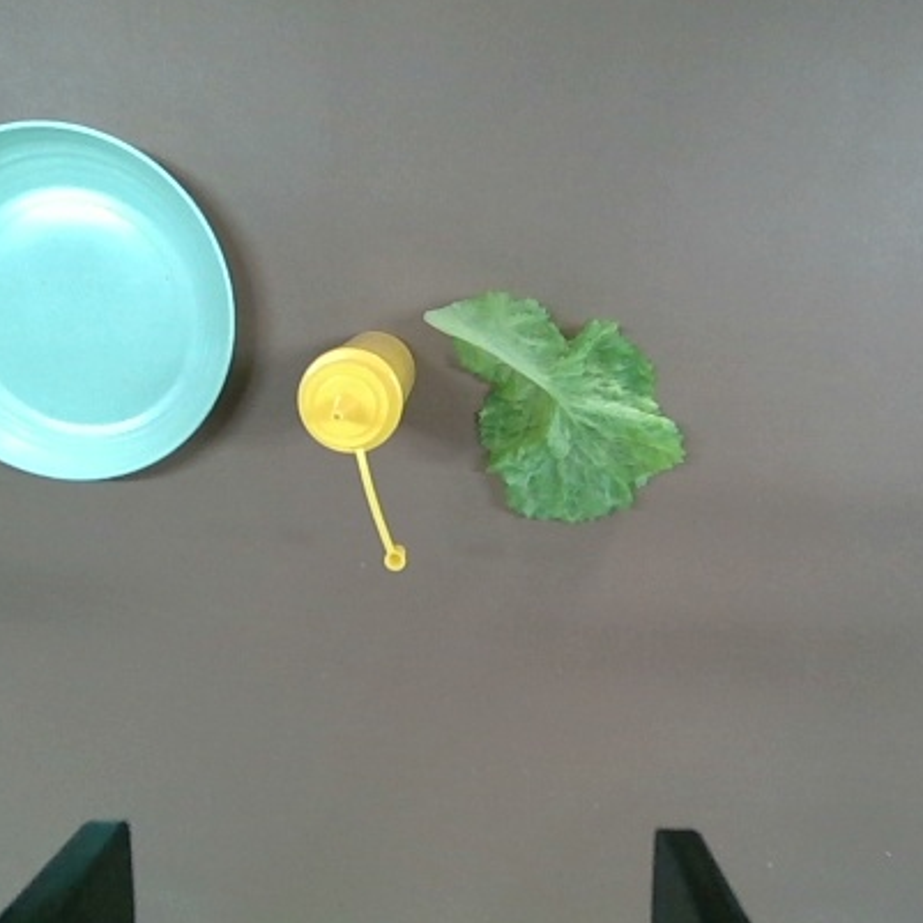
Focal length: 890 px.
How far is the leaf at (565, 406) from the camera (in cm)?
54.2
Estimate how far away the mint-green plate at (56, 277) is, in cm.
50.3
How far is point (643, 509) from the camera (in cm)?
56.2
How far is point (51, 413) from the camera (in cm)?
54.1
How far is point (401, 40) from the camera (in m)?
0.487
